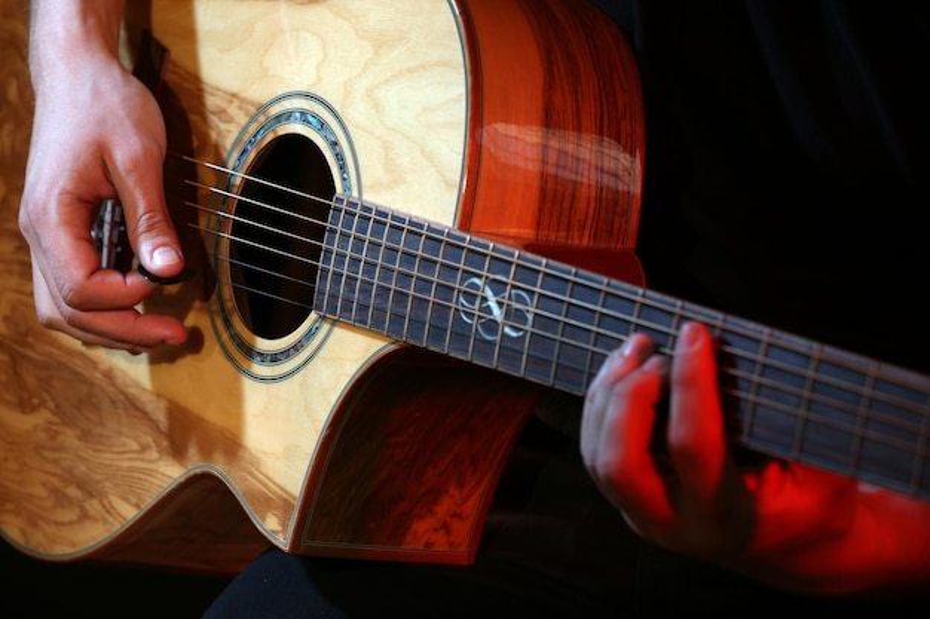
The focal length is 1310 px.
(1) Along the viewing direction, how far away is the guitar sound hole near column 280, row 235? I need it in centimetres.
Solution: The range from the camera to the guitar sound hole near column 280, row 235 is 63.3 centimetres.
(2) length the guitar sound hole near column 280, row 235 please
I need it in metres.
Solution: The estimate for the length of the guitar sound hole near column 280, row 235 is 0.098 metres.
